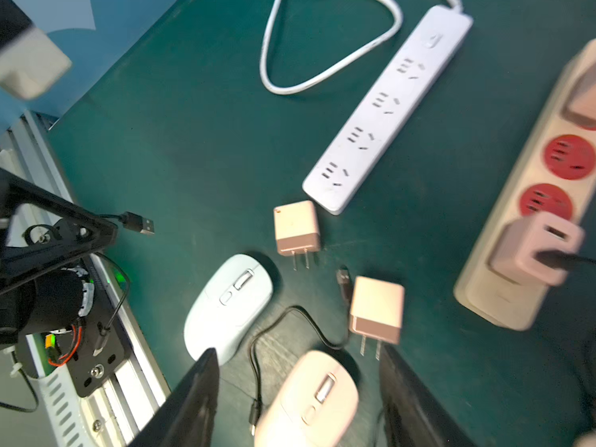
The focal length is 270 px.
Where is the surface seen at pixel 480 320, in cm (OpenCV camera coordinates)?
(15.9, 7.9, 24.0)

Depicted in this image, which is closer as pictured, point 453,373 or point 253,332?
point 453,373

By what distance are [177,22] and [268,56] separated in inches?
6.94

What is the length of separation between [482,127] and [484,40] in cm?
10.0

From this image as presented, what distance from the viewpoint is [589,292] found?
0.753ft

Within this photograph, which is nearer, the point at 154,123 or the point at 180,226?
the point at 180,226

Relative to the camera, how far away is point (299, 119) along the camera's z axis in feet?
1.05

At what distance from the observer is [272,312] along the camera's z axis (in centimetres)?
27.8

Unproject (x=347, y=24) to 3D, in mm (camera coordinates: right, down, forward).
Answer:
(62, -235, 336)

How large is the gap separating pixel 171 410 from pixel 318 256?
0.726ft

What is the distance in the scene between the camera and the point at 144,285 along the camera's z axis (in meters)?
0.32

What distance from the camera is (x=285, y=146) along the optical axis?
12.45 inches

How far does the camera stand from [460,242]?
0.844 ft

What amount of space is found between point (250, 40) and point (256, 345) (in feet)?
1.19

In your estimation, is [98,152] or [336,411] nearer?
[336,411]

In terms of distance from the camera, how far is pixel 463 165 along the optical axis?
0.27 metres

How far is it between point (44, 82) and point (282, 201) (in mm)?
212

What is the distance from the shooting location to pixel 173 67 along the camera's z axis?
0.38m

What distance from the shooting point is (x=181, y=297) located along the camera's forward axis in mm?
302

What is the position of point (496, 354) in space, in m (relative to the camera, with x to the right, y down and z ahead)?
(0.168, 0.103, 0.233)

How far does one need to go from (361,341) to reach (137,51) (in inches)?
19.46

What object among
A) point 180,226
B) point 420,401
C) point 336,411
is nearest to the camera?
point 420,401

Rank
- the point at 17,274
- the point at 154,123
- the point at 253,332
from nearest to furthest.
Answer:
1. the point at 17,274
2. the point at 253,332
3. the point at 154,123
